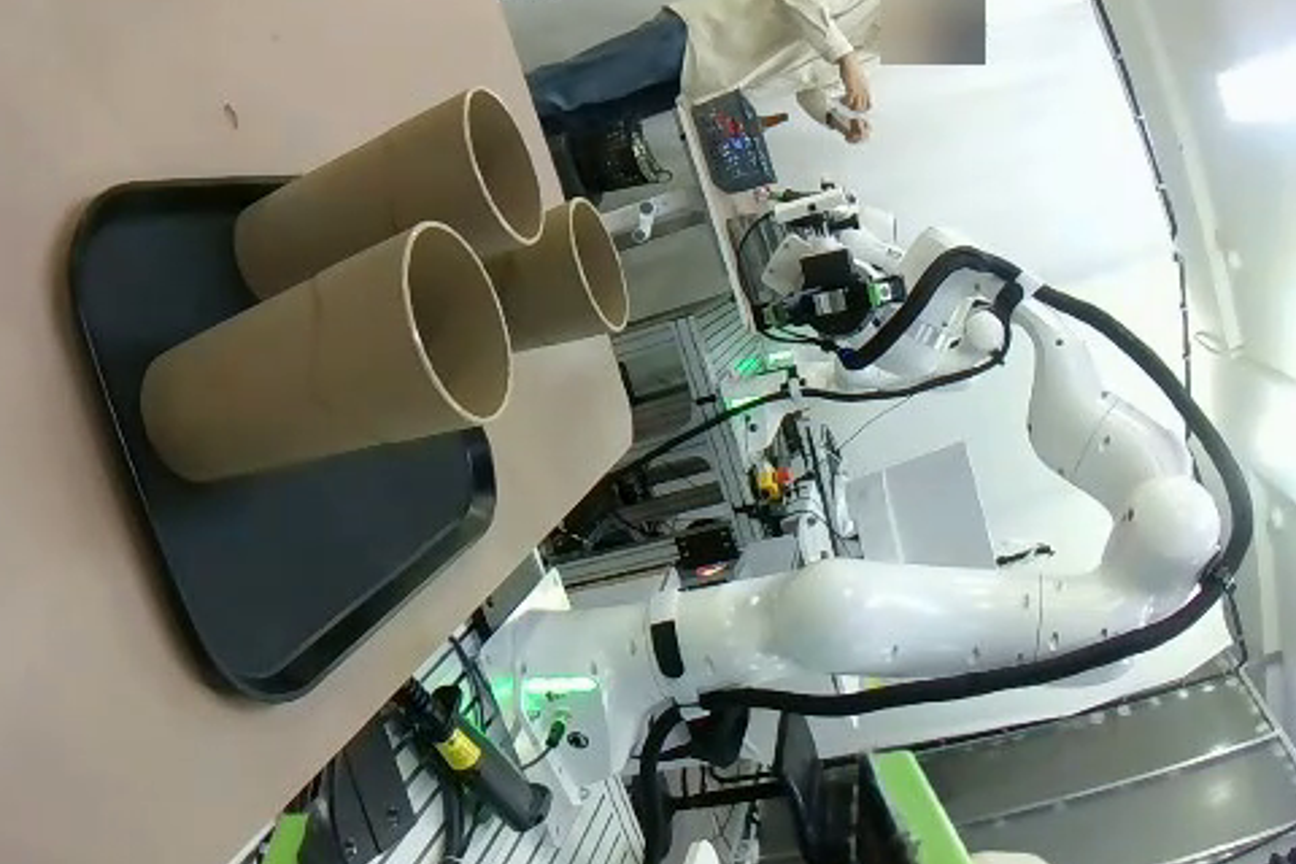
What's the grasp width for the tall tan tumbler @ 376,352?
Answer:
Somewhere near 2.8 inches.
Which is nearer in depth, the tray or the tall tan tumbler @ 376,352?
Answer:
I'd say the tall tan tumbler.
